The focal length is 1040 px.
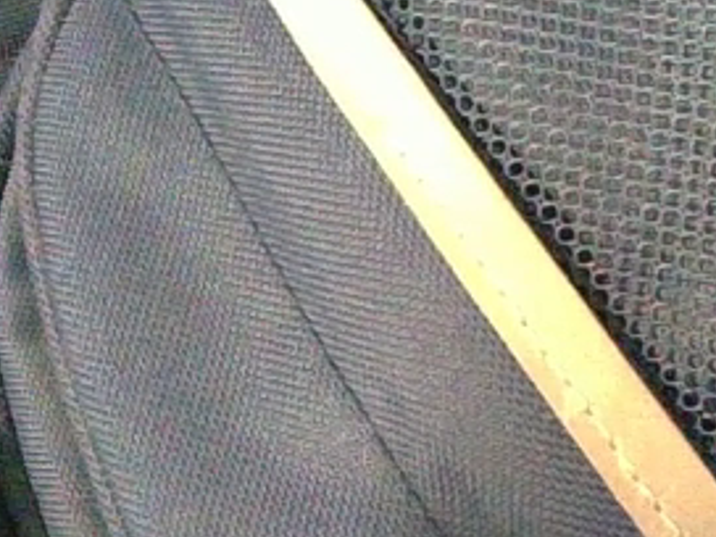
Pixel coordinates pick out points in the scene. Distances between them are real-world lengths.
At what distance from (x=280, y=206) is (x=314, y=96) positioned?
15 millimetres

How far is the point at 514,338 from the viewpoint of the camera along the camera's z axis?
109 millimetres

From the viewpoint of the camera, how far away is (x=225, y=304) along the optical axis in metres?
0.138

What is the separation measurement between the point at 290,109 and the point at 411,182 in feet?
0.069

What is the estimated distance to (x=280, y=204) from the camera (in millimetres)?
132

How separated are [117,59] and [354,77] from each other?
0.043 metres

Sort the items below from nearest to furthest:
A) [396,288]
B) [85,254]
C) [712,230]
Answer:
[712,230], [396,288], [85,254]

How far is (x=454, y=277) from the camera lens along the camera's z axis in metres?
0.114

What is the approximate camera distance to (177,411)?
139mm

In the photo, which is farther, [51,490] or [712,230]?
[51,490]

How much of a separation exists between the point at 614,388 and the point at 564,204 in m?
0.020

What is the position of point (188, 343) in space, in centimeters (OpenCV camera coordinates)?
(-2.2, 1.0, 14.0)

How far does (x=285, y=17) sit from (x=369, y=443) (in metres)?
0.052

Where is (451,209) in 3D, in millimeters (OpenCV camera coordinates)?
(10, -6, 112)

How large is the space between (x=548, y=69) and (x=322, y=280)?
3.9 cm

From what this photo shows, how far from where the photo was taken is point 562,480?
109 mm

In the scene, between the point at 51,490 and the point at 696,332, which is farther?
the point at 51,490

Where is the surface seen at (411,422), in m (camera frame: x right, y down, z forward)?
(0.006, 0.018, 0.122)

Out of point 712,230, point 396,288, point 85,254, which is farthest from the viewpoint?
point 85,254

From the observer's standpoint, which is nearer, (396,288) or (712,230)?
(712,230)

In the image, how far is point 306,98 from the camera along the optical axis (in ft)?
0.410

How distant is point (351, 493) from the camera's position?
0.127 metres

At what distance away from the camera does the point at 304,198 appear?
0.129 m
